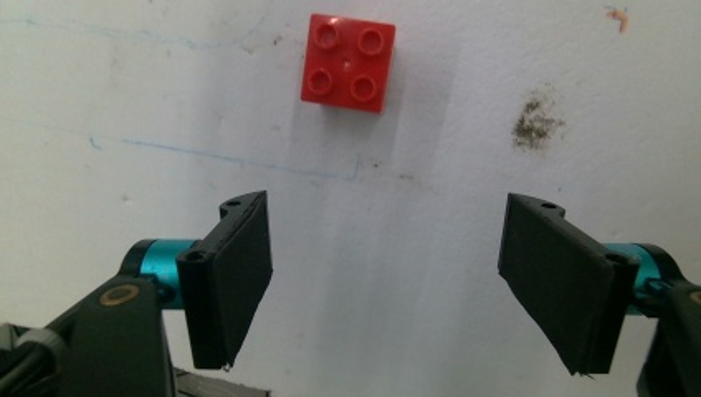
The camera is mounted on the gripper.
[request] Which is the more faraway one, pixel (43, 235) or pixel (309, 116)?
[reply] pixel (43, 235)
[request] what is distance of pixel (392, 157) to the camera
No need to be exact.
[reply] approximately 18 centimeters
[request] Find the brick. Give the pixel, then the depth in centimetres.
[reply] (348, 63), 13 centimeters
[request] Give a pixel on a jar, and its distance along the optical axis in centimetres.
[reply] no jar visible
